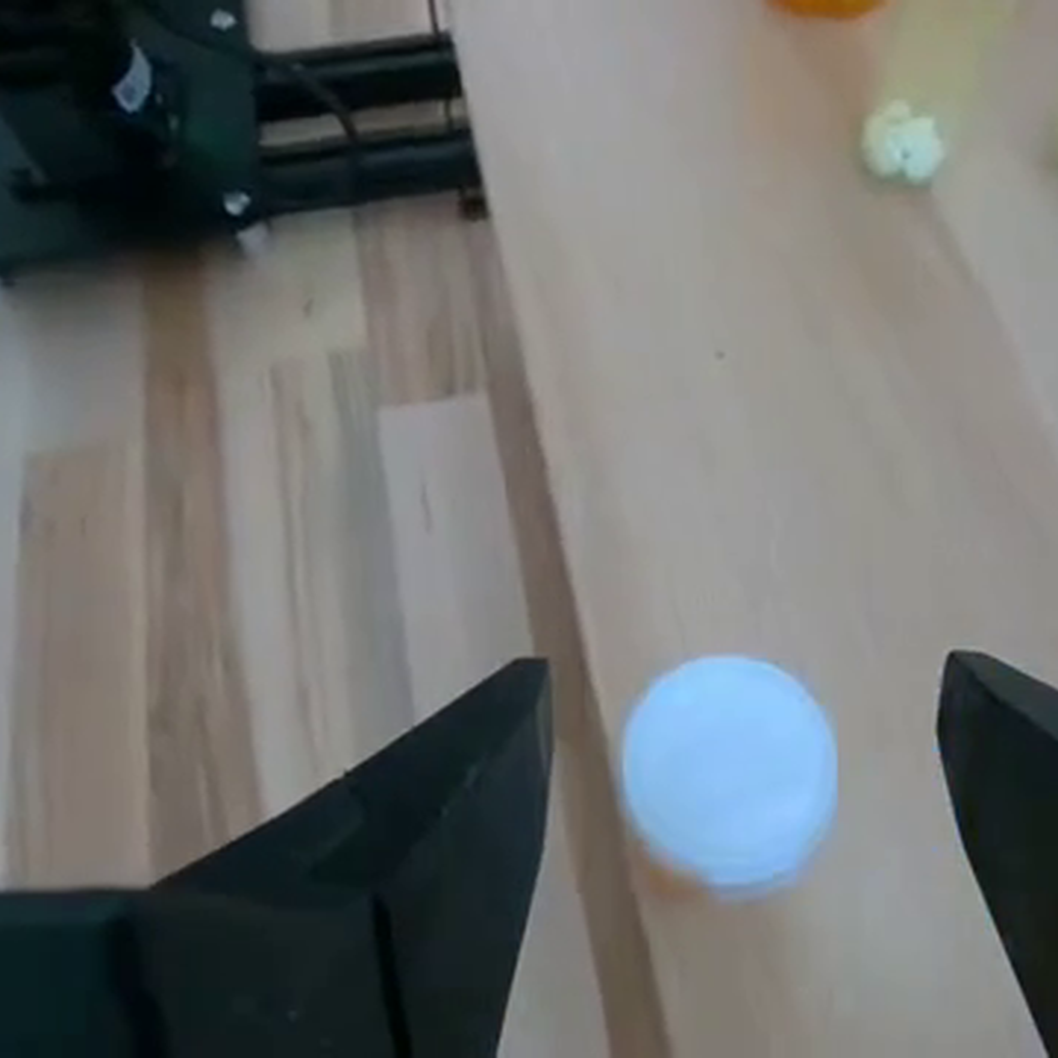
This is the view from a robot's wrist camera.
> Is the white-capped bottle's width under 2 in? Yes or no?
Yes
